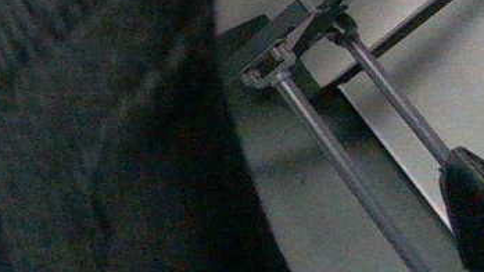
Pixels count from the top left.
Prompt: Report fingertip-to-black T-shirt near column 53, row 65 range. Answer in centimetres.
Response: Around 4.9 cm

